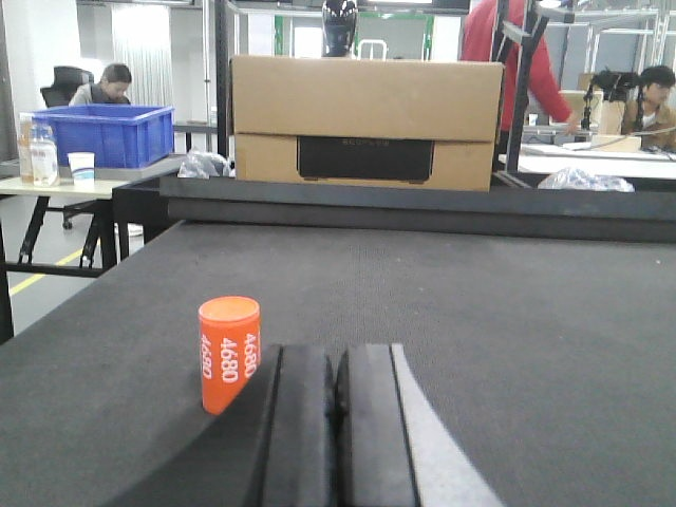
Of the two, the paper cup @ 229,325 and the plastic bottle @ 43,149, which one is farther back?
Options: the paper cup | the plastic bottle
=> the plastic bottle
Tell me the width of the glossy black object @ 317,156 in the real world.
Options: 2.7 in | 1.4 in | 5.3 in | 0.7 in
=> 2.7 in
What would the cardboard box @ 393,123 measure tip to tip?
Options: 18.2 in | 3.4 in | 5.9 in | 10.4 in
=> 18.2 in
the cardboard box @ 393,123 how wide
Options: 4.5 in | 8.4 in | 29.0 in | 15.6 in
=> 8.4 in
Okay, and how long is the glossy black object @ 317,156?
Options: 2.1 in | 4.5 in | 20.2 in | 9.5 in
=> 9.5 in
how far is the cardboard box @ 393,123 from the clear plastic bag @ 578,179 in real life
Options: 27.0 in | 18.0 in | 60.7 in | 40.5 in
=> 40.5 in
